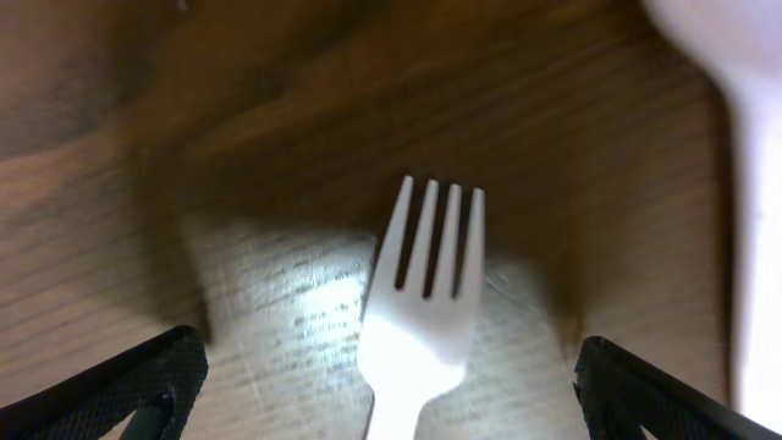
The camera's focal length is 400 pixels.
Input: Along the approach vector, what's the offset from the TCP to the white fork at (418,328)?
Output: 8 mm
